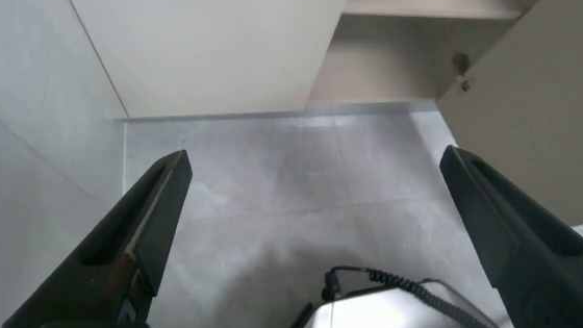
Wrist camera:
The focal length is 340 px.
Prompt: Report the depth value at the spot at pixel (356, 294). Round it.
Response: 56 cm

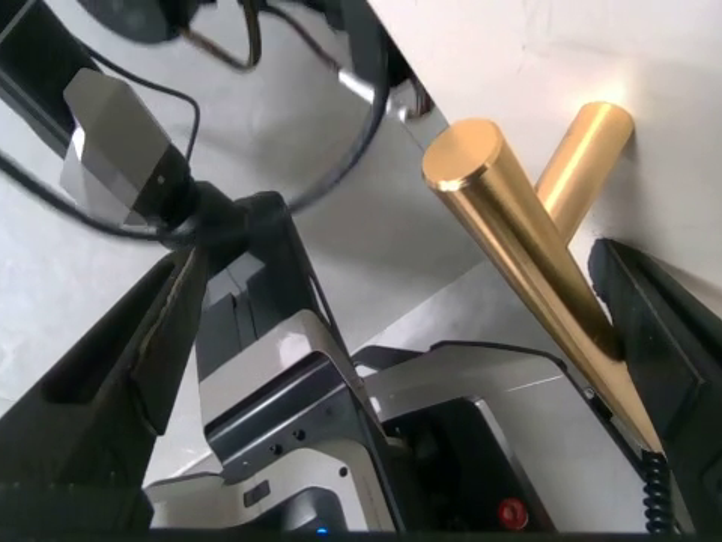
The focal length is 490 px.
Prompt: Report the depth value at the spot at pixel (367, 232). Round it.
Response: 81 cm

